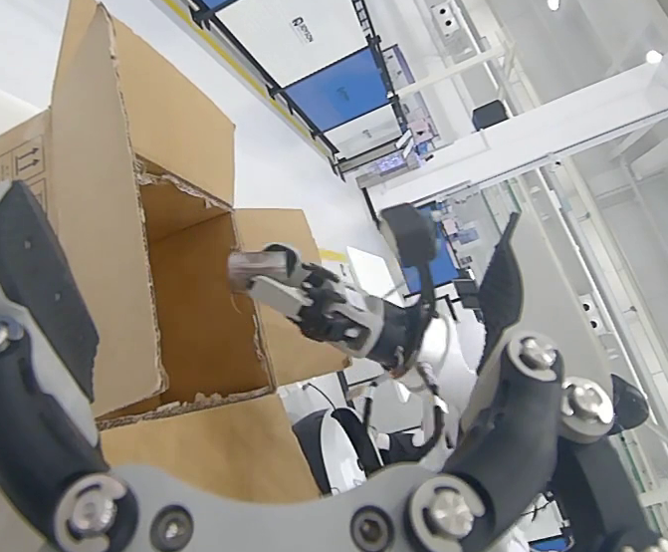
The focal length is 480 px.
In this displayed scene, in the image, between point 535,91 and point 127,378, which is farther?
point 535,91

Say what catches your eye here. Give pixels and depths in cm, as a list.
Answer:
- cylinder [256, 263]: 43.1 cm
- box [184, 267]: 60.7 cm

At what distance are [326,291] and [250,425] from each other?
151 millimetres

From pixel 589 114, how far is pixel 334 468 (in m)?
7.011

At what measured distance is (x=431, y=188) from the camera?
745.4cm

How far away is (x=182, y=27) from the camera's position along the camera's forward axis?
2.730 meters

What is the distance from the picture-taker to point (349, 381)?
10.880ft

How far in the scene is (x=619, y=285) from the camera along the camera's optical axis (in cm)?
871.1

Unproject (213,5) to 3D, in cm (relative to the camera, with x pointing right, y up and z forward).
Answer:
(-80.6, 184.2, 294.2)

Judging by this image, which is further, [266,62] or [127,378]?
[266,62]

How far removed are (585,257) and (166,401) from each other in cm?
934.3

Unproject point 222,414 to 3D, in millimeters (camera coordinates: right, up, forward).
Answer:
(-99, -123, 438)

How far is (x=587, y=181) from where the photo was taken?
345.65 inches

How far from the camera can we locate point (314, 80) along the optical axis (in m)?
4.287

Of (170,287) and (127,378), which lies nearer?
(127,378)

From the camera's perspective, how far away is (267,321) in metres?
0.584

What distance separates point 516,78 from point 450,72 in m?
1.197

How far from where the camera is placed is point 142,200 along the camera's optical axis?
0.501 metres
